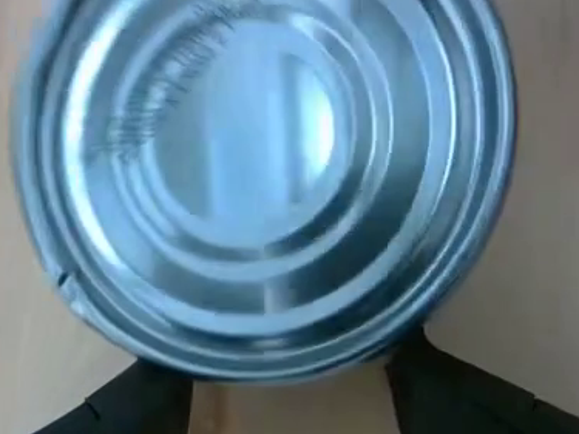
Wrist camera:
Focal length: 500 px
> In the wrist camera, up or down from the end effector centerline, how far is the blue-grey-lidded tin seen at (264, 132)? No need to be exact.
You need 50 mm up.
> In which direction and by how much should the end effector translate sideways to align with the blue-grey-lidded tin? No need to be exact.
Around 7 mm left.
